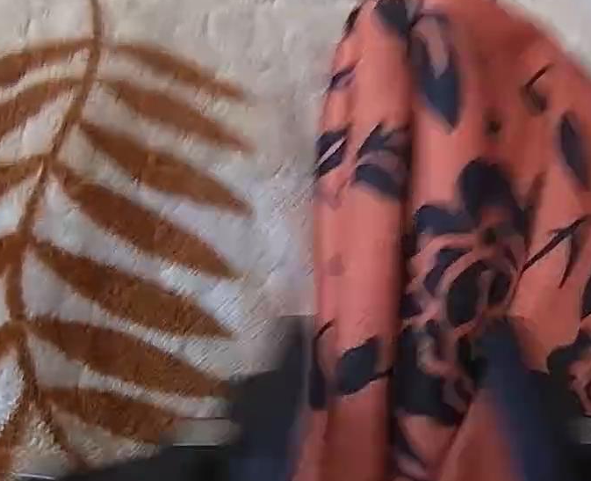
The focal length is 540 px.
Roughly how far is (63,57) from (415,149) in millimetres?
98

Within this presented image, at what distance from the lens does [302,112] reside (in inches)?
6.56

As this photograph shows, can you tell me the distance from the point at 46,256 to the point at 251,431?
66 mm

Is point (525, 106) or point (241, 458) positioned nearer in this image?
point (241, 458)

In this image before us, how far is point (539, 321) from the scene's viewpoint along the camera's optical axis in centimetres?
12.3

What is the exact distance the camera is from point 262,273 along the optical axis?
14.7cm

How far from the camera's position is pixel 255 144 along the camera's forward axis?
0.512 ft

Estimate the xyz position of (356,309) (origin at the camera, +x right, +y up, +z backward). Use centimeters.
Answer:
(1.3, -1.5, -11.4)

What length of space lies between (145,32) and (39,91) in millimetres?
38

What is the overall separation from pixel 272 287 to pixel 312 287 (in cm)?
1.2

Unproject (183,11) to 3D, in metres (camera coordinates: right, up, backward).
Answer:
(-0.037, 0.070, -0.156)

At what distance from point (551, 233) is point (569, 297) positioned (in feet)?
0.059

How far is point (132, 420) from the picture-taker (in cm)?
12.0

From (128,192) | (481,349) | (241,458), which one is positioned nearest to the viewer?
(241,458)

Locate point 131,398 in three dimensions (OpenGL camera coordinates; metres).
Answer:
(-0.040, -0.038, -0.121)

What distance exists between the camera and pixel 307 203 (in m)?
0.159

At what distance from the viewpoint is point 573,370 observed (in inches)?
4.83

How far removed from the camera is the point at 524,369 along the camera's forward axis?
0.300ft

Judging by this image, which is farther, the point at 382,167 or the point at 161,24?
the point at 161,24

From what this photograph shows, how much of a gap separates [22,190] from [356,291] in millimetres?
83

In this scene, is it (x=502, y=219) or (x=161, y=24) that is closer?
(x=502, y=219)

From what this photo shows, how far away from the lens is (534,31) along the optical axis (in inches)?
5.96

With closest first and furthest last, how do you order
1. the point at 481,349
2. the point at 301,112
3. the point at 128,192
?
the point at 481,349, the point at 128,192, the point at 301,112
